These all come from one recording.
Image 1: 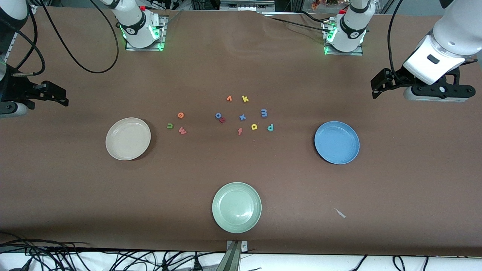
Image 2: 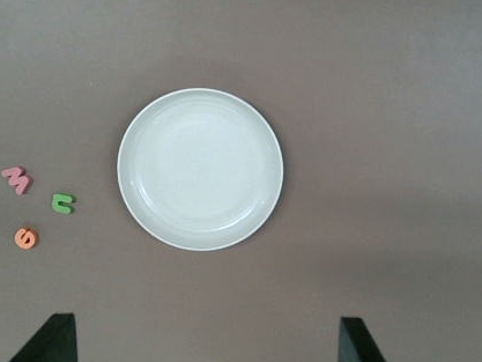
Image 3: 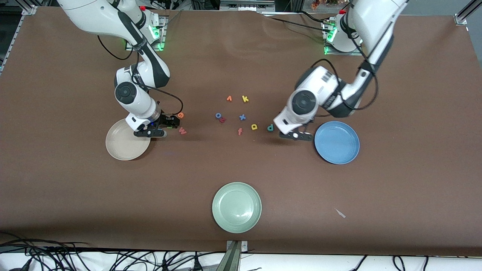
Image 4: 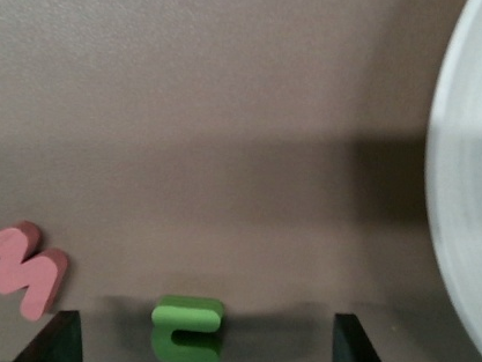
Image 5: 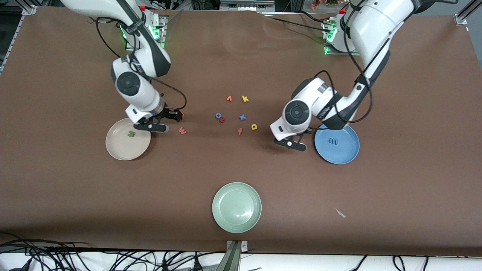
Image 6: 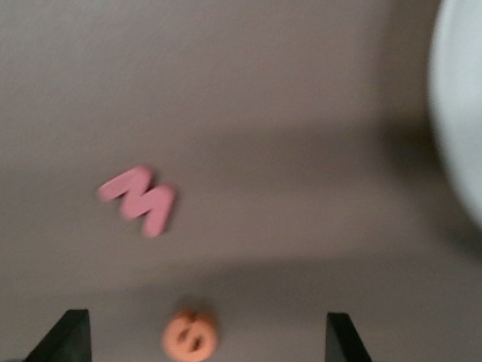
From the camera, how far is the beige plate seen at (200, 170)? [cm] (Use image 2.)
Approximately 55.7 cm.
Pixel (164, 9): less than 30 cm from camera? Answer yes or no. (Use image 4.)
yes
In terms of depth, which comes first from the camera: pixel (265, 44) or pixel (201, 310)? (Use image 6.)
Pixel (265, 44) sits closer.
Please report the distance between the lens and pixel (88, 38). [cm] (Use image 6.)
Depth: 20.3 cm.
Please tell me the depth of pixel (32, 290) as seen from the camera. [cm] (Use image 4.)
Somewhere near 15.8 cm.
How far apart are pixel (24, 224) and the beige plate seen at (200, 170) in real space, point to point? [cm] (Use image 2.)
I'd say 24.1 cm.
